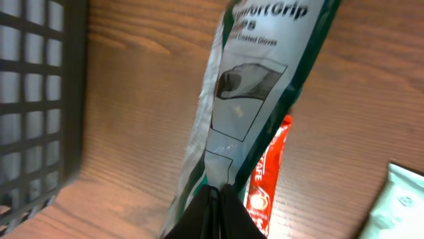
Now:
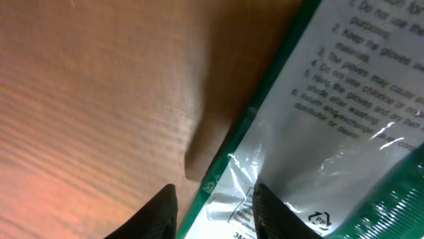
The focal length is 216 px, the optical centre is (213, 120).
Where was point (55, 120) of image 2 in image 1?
[120, 155]
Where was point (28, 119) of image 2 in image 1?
[108, 157]
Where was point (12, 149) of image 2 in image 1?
[97, 173]
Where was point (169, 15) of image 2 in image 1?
[164, 114]
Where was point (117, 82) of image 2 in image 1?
[147, 137]
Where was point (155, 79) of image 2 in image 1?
[160, 134]
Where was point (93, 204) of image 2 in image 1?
[132, 196]
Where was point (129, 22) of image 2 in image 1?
[152, 117]
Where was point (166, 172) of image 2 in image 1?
[165, 171]
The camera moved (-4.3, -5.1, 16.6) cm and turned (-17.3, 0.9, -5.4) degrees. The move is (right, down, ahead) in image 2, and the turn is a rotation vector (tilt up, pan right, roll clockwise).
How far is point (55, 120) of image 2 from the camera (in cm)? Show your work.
Match in image 1: (120, 155)
Lens distortion: small
With the camera's turn undone = (120, 155) rotated by (17.3, -0.9, 5.4) degrees = (116, 80)
Disparity in x = 116 - 55 = 61 px
Pixels from centre = 116 - 213 = -97 px
Depth = (focal length · move right - pixels from centre · move ahead) / disparity = (216 · (-4.3) - (-97) · 16.6) / 61 = (-928.8 - (-1610.2)) / 61 = 681.4 / 61 = 11.2 cm
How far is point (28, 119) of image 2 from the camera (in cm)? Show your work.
Match in image 1: (108, 157)
Lens distortion: small
With the camera's turn undone = (108, 157) rotated by (17.3, -0.9, 5.4) degrees = (104, 81)
Disparity in x = 104 - 28 = 76 px
Pixels from centre = 104 - 213 = -109 px
Depth = (focal length · move right - pixels from centre · move ahead) / disparity = (216 · (-4.3) - (-109) · 16.6) / 76 = (-928.8 - (-1809.4)) / 76 = 880.6 / 76 = 11.6 cm
